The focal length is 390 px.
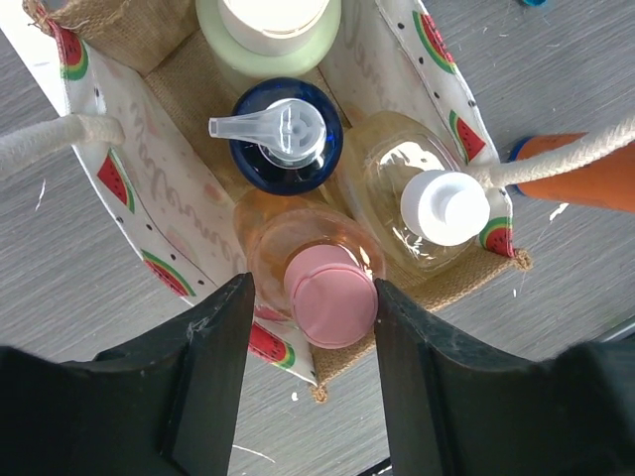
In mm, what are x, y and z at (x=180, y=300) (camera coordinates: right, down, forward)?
(-116, 52, 326)

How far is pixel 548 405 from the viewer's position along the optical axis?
43 millimetres

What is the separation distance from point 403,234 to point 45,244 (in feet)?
0.919

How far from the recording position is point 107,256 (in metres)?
0.310

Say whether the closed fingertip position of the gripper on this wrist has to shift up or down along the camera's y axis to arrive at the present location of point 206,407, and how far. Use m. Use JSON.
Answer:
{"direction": "down", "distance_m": 0.019}

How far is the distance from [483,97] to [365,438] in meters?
0.339

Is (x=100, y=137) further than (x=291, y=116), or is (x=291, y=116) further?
(x=100, y=137)

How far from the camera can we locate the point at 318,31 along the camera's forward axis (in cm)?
17.6

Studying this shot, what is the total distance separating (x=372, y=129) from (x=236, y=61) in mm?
71

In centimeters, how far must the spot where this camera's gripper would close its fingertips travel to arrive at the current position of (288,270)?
1.0

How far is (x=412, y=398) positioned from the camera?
0.282 ft

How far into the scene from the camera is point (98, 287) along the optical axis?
0.314 meters

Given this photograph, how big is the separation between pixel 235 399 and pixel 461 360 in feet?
0.237

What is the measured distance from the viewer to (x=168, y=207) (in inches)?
8.61

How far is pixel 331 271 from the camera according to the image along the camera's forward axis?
0.130 metres

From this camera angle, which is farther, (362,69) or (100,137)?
(362,69)

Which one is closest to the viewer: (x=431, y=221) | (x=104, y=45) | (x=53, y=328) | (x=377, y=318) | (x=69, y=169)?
(x=377, y=318)

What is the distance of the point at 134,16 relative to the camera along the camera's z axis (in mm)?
184

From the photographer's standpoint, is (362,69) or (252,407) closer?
(362,69)

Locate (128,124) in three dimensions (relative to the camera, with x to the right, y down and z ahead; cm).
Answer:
(-10.2, -6.2, 20.7)

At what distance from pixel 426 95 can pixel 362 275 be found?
11.9 cm

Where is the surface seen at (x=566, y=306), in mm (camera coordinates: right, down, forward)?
(253, 69, 391)

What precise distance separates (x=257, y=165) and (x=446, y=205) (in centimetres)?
8.5

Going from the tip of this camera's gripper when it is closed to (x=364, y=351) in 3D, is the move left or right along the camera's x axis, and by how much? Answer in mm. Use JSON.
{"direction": "right", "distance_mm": 25}

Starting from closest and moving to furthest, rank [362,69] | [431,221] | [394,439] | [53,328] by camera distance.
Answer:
[394,439]
[431,221]
[362,69]
[53,328]

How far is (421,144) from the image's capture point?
0.177m

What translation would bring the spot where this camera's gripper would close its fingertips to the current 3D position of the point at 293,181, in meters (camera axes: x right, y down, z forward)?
(-0.009, -0.044, 0.031)
